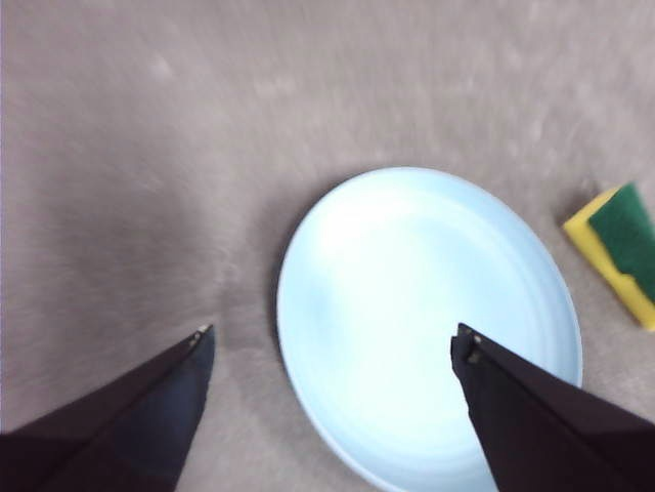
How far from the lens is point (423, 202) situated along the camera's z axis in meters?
0.33

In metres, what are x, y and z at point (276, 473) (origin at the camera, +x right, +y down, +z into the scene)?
(-0.031, 0.119, 0.245)

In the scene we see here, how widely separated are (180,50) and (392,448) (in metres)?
0.30

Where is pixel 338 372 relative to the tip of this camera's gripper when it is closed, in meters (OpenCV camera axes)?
(0.002, 0.047, 0.139)

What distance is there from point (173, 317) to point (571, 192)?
0.34 metres

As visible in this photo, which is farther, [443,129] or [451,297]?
[443,129]

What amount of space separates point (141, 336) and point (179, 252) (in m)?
0.05

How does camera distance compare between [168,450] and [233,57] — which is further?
[233,57]

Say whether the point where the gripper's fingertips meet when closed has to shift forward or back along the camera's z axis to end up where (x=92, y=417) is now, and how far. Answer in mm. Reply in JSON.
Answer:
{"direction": "back", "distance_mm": 49}

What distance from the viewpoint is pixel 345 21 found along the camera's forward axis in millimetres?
399

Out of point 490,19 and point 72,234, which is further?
point 490,19

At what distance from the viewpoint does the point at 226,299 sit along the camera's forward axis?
0.893 feet

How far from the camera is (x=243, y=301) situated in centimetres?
27.5

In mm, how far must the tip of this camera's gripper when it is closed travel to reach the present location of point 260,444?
144

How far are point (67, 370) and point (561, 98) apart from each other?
460mm

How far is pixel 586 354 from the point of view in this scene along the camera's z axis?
0.34 m

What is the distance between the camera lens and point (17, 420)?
219mm

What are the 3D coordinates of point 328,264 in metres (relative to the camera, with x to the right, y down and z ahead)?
(-0.005, 0.012, 0.295)

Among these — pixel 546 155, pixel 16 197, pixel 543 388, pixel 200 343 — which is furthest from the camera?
pixel 546 155

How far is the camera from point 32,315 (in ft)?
0.78

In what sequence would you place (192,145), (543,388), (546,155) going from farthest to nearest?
(546,155), (192,145), (543,388)

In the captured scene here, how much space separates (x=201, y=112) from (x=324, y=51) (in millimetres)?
122

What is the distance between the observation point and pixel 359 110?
364 mm

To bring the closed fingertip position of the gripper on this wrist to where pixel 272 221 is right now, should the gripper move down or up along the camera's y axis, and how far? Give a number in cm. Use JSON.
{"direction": "up", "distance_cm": 4.3}

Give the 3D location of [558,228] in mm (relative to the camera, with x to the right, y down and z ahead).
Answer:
(182, -15, 381)

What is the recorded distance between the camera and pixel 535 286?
324 mm

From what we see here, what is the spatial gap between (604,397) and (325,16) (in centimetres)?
36.5
